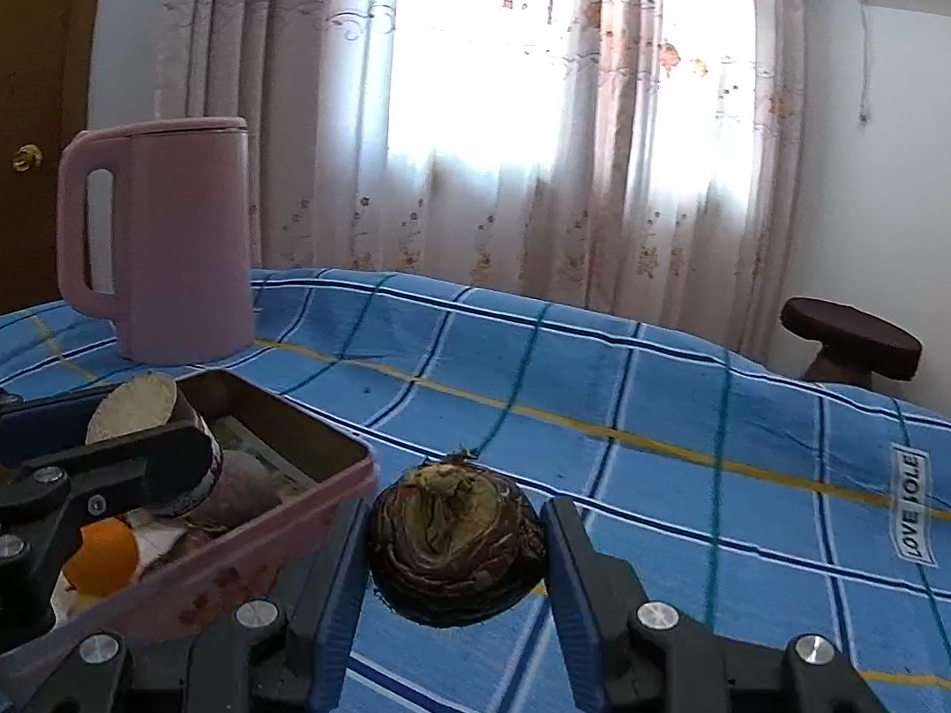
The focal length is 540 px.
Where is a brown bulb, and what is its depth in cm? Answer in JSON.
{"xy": [457, 544], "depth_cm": 10.2}
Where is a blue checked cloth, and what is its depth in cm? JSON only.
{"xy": [667, 469], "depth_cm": 32.8}
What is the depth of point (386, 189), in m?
1.128
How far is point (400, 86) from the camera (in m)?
1.044
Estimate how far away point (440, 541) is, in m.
0.103
